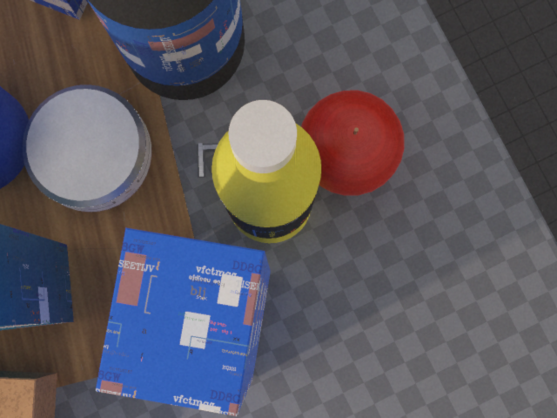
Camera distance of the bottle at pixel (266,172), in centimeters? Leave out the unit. 38.6
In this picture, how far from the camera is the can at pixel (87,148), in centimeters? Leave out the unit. 56.9
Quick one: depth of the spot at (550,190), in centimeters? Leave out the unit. 140.6
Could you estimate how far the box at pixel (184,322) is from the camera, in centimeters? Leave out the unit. 38.7
